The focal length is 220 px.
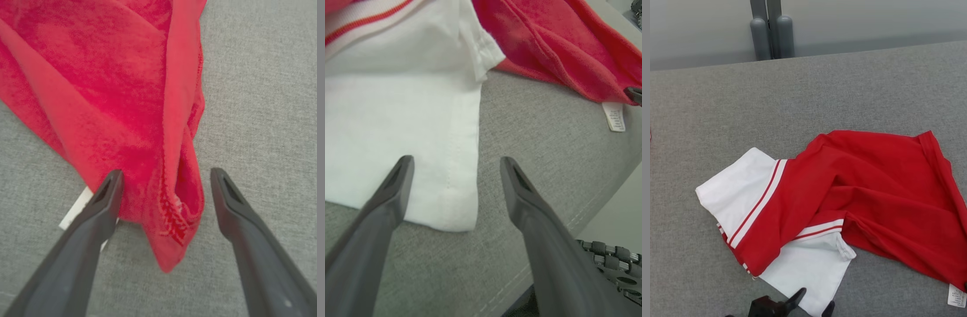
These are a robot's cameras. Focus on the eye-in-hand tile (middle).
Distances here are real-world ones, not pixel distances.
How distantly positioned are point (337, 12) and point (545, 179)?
5.90 inches

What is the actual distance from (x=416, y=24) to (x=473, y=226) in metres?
0.108

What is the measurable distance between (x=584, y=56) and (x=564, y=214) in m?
0.132

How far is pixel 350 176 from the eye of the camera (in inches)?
3.48

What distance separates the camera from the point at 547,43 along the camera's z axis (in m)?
0.177

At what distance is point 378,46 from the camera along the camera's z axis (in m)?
0.100

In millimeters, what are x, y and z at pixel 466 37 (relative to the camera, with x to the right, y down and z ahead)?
(-9, -66, 115)

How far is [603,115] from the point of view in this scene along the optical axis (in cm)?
22.1

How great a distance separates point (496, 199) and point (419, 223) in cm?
4.6

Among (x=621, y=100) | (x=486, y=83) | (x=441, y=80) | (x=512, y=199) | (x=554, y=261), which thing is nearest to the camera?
(x=554, y=261)

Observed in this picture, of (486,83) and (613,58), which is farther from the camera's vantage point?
(613,58)

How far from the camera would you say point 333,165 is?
86 mm

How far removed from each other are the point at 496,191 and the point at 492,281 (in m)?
0.046

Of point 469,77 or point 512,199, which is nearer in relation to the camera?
point 512,199

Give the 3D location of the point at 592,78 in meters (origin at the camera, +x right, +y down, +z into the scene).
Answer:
(0.095, -0.070, 0.202)

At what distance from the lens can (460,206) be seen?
0.369 ft

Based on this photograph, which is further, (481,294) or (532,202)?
(481,294)

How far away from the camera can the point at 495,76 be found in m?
0.158

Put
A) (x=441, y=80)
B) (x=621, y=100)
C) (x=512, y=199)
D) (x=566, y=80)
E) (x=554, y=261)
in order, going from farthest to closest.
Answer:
(x=621, y=100) → (x=566, y=80) → (x=441, y=80) → (x=512, y=199) → (x=554, y=261)

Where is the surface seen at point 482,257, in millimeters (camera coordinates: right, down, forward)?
(-1, 50, 111)

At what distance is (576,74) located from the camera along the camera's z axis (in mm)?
198

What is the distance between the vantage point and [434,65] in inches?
4.91
